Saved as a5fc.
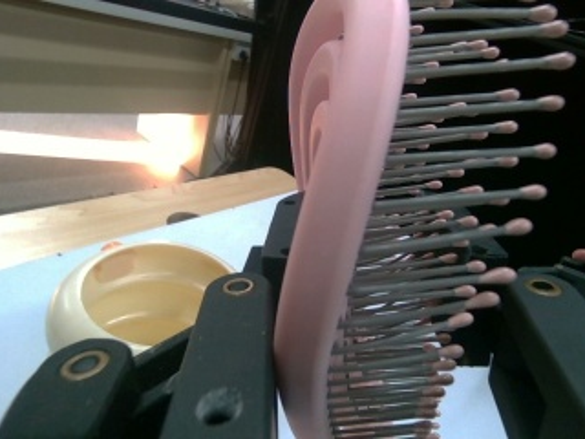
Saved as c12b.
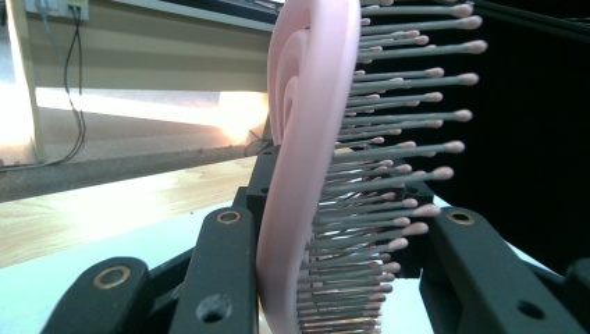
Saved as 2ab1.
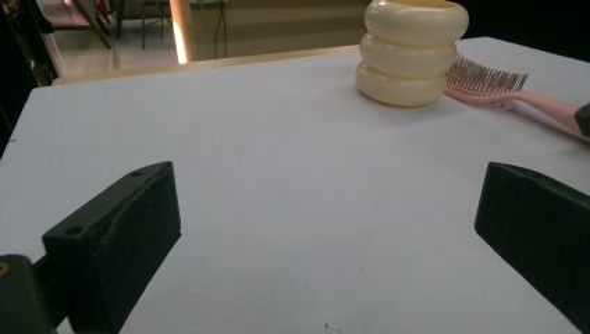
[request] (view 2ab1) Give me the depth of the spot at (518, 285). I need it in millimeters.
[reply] 166 mm
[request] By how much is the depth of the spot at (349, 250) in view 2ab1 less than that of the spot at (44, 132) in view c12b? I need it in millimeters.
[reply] 1047 mm
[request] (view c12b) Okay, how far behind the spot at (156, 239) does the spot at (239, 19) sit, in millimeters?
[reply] 1000 mm
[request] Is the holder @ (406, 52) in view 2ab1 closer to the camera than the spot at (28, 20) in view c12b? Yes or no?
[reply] yes
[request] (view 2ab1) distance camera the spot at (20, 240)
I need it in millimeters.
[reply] 180 mm
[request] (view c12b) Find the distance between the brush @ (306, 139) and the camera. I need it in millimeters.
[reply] 56 mm
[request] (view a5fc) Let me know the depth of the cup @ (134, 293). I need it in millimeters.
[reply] 254 mm
